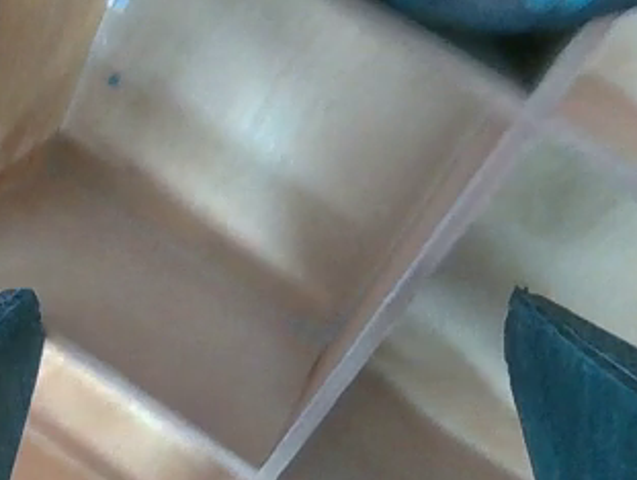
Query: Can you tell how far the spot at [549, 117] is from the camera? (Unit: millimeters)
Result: 118 mm
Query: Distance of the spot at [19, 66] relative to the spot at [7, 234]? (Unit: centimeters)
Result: 3.7 cm
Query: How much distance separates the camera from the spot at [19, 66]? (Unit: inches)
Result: 6.0 in
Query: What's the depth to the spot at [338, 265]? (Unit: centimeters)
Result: 18.0 cm
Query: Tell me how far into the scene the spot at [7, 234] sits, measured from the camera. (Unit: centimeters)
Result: 16.8 cm
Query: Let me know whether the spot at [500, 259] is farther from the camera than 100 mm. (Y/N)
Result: Y
